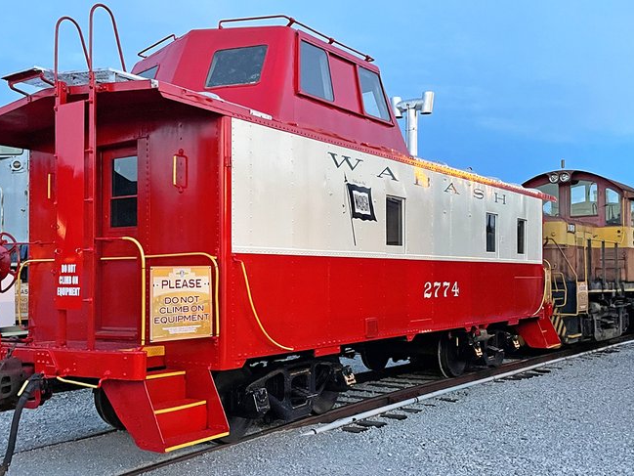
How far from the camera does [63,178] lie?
5.24 m

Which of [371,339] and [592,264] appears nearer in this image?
[371,339]

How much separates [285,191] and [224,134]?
89 centimetres

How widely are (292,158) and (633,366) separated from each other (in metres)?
7.78

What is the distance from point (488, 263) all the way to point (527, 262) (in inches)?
63.3

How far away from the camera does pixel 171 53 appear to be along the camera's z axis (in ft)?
23.9

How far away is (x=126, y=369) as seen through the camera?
4909 millimetres

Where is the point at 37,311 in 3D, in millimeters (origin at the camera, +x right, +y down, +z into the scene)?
(-2838, 744, 6716)

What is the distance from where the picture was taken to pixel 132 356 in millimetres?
4878

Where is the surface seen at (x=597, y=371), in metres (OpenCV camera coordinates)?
(4.38, 2.09, 10.38)

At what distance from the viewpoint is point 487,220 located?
385 inches

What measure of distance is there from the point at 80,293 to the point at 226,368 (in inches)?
51.3

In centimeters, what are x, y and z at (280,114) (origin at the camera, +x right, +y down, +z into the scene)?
(-35, -120, 649)

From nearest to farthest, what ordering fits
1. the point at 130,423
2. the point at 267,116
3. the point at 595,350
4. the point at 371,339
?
the point at 130,423 → the point at 267,116 → the point at 371,339 → the point at 595,350

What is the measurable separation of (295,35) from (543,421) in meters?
4.83

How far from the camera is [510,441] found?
6301 mm

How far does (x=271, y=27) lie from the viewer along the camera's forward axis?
6.87 m

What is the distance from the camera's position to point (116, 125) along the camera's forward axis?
614 cm

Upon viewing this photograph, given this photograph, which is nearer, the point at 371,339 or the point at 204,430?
the point at 204,430

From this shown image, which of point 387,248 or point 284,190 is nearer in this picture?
point 284,190

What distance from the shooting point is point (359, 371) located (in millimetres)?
10817

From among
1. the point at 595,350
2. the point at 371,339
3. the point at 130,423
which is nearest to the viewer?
the point at 130,423

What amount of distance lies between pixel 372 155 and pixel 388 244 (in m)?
1.01
